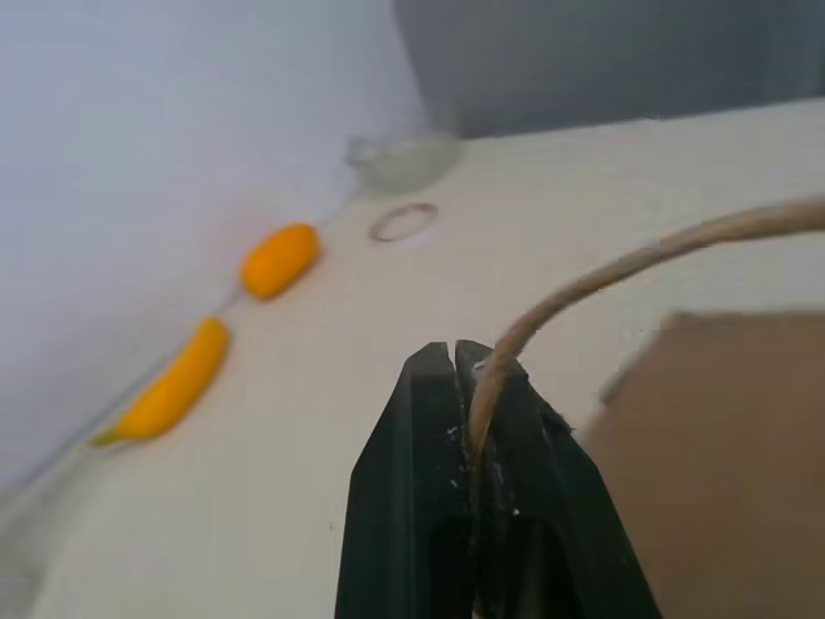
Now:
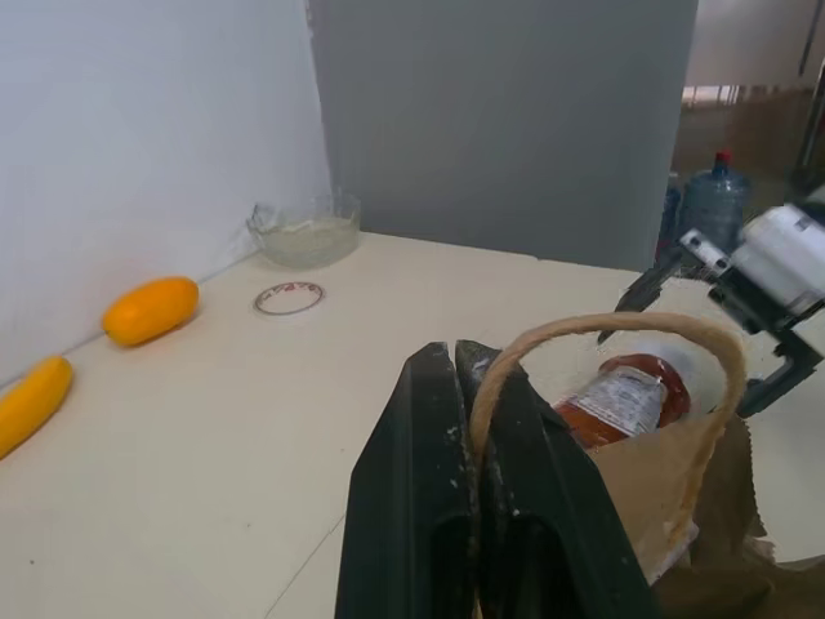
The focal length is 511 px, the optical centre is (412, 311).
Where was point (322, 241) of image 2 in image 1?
[425, 158]
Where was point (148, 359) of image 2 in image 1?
[287, 305]
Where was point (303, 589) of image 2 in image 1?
hidden
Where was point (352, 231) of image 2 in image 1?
[452, 142]
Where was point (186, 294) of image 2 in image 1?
[307, 239]
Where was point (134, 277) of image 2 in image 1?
[258, 233]
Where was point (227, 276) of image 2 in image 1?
[340, 215]
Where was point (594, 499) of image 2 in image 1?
on the gripper
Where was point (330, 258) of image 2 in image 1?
[436, 174]
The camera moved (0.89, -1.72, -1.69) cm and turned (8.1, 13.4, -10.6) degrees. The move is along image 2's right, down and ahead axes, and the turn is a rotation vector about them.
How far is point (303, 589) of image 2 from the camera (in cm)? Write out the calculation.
Match in image 1: hidden, so can't triangulate
Depth ~ 28.1 cm
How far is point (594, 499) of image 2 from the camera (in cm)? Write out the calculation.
Match in image 1: it moves with the camera, so can't triangulate
Depth ~ 6.0 cm
